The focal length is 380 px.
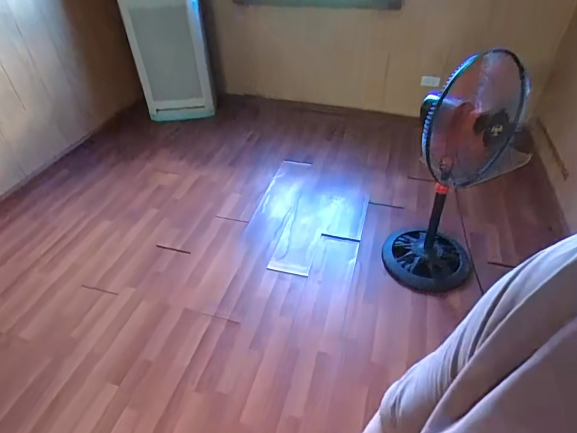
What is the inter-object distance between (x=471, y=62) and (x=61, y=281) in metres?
2.129

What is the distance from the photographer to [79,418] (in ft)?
3.971

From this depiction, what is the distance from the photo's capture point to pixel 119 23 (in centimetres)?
219.9

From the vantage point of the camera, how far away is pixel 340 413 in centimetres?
129.6

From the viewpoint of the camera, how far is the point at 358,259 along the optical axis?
1.753 meters

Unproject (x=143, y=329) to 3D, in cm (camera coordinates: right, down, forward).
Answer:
(-53.9, 42.1, 141.8)

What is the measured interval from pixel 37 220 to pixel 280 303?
1.428 m

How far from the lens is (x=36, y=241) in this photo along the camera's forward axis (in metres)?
2.088

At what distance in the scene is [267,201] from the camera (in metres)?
1.989

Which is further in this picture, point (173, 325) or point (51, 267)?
point (51, 267)

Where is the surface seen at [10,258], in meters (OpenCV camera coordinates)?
(-1.467, 0.225, 2.015)

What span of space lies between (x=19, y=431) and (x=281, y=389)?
2.711ft

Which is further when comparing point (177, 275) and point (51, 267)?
point (51, 267)

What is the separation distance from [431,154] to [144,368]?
125.6 centimetres

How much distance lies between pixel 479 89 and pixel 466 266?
2.597 ft

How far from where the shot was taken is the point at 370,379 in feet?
4.221

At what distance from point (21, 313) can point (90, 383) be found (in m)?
1.110

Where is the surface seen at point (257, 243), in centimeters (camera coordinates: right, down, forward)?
(-16.0, 14.2, 199.2)

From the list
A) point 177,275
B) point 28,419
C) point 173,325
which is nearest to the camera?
point 28,419

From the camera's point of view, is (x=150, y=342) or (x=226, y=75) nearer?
(x=150, y=342)

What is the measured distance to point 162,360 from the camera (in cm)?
142.1

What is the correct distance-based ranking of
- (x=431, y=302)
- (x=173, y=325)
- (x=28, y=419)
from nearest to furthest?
(x=28, y=419) < (x=173, y=325) < (x=431, y=302)

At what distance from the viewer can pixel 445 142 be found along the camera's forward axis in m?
1.250
